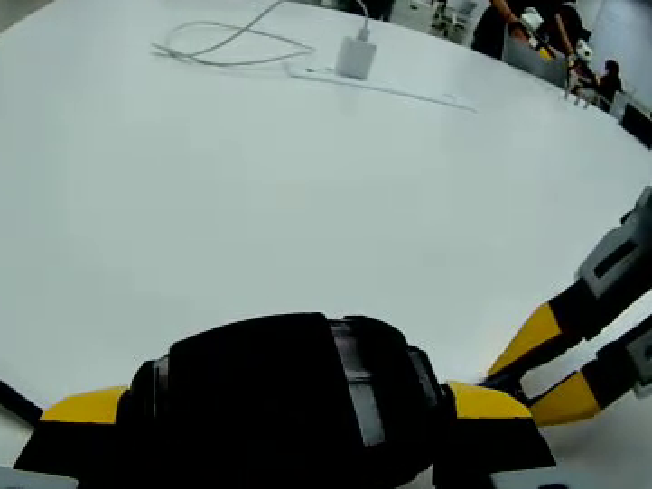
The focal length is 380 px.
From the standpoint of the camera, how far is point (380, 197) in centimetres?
28.7

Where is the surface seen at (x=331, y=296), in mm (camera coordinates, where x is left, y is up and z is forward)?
(-3, -28, 205)

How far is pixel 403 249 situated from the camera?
0.250 m

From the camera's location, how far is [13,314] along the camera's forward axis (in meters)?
0.134

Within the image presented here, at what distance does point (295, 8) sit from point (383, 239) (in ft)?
2.764

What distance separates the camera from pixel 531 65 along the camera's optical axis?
121.5cm

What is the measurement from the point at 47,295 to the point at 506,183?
0.413 metres

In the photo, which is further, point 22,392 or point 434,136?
point 434,136

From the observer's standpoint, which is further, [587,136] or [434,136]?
[587,136]

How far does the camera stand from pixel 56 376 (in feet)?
0.411

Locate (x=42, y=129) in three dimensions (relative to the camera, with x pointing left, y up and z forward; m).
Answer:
(0.228, 0.090, 0.235)

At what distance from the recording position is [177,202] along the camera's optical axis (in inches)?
8.77

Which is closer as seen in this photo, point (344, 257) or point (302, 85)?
point (344, 257)

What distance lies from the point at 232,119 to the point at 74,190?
0.514 ft

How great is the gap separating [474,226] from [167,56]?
394 mm

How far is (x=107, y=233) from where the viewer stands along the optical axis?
189mm

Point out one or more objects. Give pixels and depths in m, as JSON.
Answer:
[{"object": "black tape measure case", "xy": [279, 435], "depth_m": 0.069}]

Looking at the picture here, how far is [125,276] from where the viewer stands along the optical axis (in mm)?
173
